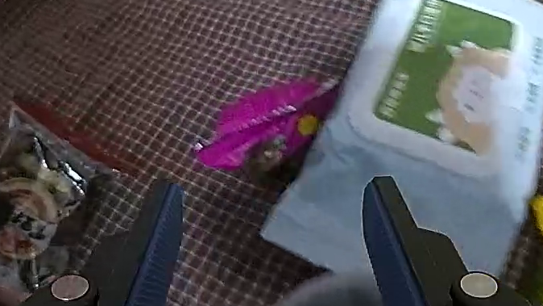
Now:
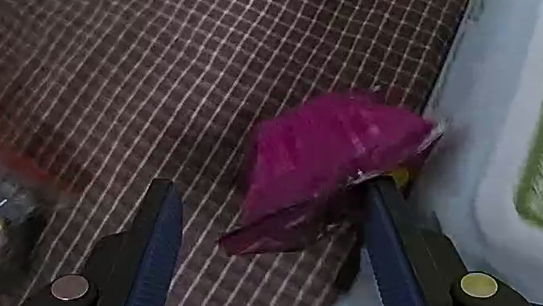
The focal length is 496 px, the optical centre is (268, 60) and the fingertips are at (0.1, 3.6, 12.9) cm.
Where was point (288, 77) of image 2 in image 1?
[248, 92]
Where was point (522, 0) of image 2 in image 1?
[387, 16]
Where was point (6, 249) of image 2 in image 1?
[73, 207]
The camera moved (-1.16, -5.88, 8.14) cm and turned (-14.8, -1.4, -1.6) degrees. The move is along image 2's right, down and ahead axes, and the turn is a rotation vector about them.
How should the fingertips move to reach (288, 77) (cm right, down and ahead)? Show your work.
Same point in image 1: (248, 92)
Lens distortion: small
Without the rotation = (248, 92) rotated by (14.8, 1.4, 1.6) degrees = (261, -38)
Shift in y = -38 − 77 = -115 px
Pixels from centre = -38 − 60 = -98 px
Depth = (focal length × move down − pixels from centre × move ahead) ÷ shift = (496 × (-5.88) − (-98) × 8.14) ÷ (-115) = (-2916.48 − (-797.72)) ÷ (-115) = -2118.76 ÷ (-115) = 18.4 cm
Right of the camera = (x − centre x) × depth ÷ focal length = (288 − 268) × 18.4 ÷ 496 = 0.7 cm
Down from the camera = (y − centre y) × depth ÷ focal length = (77 − 60) × 18.4 ÷ 496 = 0.6 cm
From the fingertips = (right, down, depth) − fingertips = (0.7, 0.6, 18.4) − (0.1, 3.6, 12.9) = (0.6, -3.0, 5.5) cm
Between the fingers? no
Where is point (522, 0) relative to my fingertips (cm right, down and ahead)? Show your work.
Same point in image 1: (387, 16)
Lens distortion: large, but it mostly cancels out here
Without the rotation = (387, 16) rotated by (14.8, 1.4, 1.6) degrees = (410, -116)
Shift in y = -116 − 0 = -116 px
Pixels from centre = -116 − 60 = -176 px
Depth = (focal length × move down − pixels from centre × move ahead) ÷ shift = (496 × (-5.88) − (-176) × 8.14) ÷ (-116) = (-2916.48 − (-1432.64)) ÷ (-116) = -1483.84 ÷ (-116) = 12.8 cm
Right of the camera ≈ 7.3 cm
Down from the camera ≈ -1.7 cm
From the fingertips = (right, down, depth) − fingertips = (7.3, -1.7, 12.8) − (0.1, 3.6, 12.9) = (7.2, -5.3, -0.1) cm
Between the fingers? no
